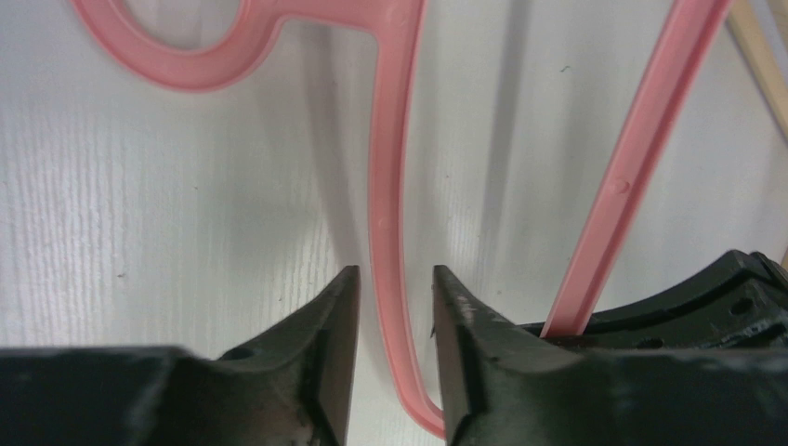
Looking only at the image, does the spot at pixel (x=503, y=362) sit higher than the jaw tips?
no
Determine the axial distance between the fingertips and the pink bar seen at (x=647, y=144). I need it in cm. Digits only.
3.6
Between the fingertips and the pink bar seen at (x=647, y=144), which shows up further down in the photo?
the fingertips
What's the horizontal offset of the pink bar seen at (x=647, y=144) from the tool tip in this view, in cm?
right: 9.4
